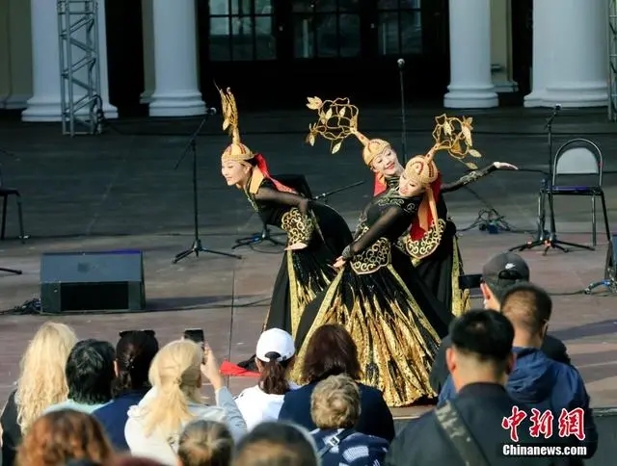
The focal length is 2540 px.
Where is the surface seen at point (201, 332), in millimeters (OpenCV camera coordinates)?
(-486, 451, 11483)

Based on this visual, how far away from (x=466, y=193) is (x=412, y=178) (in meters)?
14.0

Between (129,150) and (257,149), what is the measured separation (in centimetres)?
178

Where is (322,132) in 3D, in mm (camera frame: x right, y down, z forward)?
(88, -632, 15947)

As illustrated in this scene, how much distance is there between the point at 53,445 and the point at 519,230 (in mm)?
17199

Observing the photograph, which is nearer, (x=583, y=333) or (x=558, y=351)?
(x=558, y=351)

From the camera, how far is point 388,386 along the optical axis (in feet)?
46.5

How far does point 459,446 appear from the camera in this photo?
683 centimetres

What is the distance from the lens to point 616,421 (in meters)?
12.1

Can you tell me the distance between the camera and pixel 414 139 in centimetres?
3549

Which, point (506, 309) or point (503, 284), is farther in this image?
point (503, 284)

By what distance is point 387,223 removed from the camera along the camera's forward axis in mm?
14112

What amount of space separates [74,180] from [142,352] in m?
20.8

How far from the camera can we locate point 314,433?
349 inches

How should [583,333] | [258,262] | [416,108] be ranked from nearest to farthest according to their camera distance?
[583,333]
[258,262]
[416,108]

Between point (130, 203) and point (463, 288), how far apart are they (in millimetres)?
13152

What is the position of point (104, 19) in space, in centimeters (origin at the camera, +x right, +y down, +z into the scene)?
(-333, -349, 4147)

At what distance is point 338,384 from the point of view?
889 centimetres

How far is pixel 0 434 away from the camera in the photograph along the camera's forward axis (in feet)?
33.4

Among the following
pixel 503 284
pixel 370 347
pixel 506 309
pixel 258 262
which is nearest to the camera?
pixel 506 309

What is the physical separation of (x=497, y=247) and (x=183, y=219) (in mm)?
4553

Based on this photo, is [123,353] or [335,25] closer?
[123,353]

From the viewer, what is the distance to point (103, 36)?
41.0m
